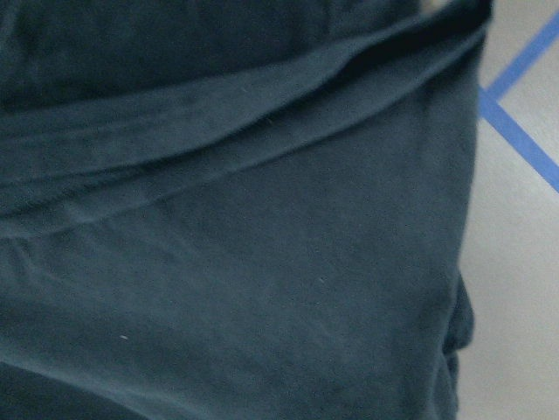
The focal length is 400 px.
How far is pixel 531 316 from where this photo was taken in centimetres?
27.0

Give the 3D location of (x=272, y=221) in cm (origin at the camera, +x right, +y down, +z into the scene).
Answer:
(-0.5, 0.7, 22.7)

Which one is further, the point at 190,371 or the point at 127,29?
the point at 190,371

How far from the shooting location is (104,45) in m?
0.21

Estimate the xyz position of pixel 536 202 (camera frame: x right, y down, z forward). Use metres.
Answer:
(0.153, -0.004, 0.241)

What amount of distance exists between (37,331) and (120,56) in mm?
166

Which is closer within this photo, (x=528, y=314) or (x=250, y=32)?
(x=250, y=32)

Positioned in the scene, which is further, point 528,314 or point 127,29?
point 528,314

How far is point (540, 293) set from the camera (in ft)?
0.86

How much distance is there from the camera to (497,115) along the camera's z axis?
0.731 feet

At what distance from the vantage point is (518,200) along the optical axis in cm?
24.0

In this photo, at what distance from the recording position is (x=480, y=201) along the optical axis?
0.784 ft

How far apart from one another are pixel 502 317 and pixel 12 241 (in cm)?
31.2

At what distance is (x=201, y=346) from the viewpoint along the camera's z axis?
9.54 inches

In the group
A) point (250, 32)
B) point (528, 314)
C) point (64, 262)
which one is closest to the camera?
point (250, 32)

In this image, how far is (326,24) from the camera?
0.658 ft

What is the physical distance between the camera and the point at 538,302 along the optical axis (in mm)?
266

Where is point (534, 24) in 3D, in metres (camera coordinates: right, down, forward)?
(0.131, -0.096, 0.208)

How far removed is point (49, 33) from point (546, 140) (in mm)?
277

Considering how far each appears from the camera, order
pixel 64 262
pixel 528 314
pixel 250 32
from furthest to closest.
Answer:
pixel 528 314
pixel 64 262
pixel 250 32

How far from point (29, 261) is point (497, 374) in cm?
31.7

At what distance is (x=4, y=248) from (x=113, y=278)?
6.7cm
